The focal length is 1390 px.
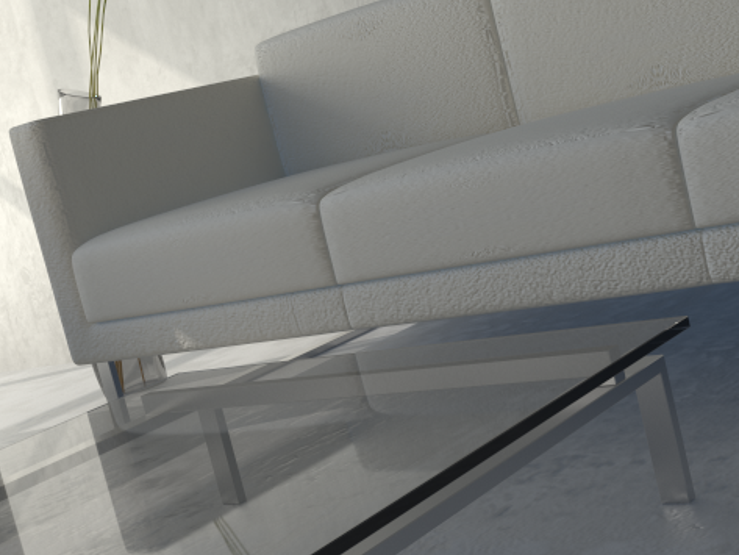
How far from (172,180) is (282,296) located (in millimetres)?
563

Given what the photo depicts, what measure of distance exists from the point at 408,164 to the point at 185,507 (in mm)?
961

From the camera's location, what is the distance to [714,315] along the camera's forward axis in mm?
2304

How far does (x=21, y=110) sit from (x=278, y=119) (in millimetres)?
1100

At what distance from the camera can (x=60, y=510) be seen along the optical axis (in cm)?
121

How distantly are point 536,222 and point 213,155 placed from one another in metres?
1.04

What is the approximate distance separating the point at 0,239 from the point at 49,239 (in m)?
1.47

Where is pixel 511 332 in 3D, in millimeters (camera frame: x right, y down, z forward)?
(264, 102, 2598)

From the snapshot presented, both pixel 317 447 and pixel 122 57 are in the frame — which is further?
pixel 122 57

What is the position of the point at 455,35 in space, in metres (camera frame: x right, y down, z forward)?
(0.15, -0.44, 2.53)

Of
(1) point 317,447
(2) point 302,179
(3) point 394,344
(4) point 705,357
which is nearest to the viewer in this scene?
(1) point 317,447

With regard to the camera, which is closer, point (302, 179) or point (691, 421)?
point (691, 421)

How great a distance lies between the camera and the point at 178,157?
263 centimetres

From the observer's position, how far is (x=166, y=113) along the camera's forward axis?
2.62m

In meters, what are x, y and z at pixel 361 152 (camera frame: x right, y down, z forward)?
(-0.02, -0.24, 2.72)

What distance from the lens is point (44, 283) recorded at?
12.3ft

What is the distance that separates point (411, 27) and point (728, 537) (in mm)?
1484

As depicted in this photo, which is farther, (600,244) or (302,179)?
(302,179)

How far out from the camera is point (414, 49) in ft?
8.49

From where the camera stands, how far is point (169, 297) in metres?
2.26

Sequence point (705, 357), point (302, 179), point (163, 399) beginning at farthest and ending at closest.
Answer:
1. point (302, 179)
2. point (705, 357)
3. point (163, 399)

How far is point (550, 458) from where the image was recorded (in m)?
1.70

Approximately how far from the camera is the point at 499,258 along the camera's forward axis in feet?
6.15
